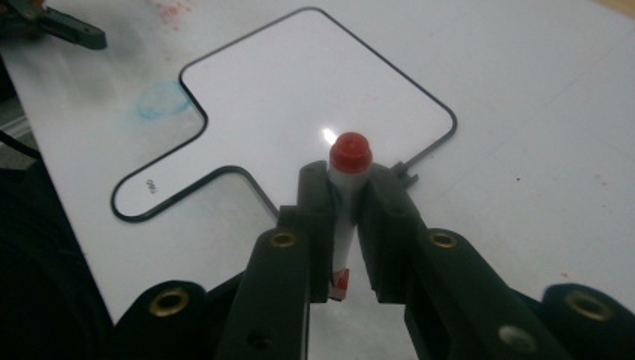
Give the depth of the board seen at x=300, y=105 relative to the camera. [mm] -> 270mm.
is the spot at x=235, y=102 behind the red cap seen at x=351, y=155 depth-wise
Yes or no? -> Yes.
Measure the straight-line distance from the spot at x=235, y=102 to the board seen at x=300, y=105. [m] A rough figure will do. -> 0.06m.
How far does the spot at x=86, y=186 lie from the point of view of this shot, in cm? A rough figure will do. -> 25cm.
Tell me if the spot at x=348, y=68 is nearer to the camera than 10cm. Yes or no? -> No.
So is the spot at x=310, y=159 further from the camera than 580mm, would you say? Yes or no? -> No.
